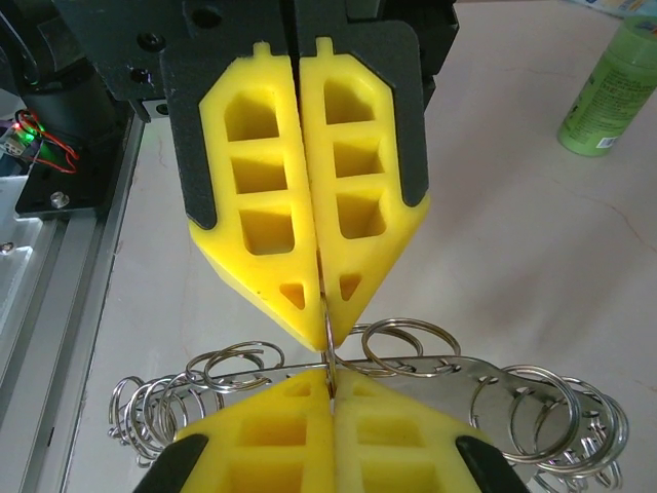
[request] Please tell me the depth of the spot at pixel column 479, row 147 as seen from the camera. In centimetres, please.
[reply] Roughly 38.4 centimetres from the viewpoint.
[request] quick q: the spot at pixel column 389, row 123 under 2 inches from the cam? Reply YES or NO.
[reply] NO
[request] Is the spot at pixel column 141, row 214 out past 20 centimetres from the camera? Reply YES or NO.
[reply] YES
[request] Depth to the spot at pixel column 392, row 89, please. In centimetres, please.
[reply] Around 8.5 centimetres.
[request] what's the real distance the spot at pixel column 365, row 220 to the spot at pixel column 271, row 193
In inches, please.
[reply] Around 0.9 inches, point to point.
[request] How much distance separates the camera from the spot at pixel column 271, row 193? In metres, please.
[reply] Somewhere near 0.082 metres.
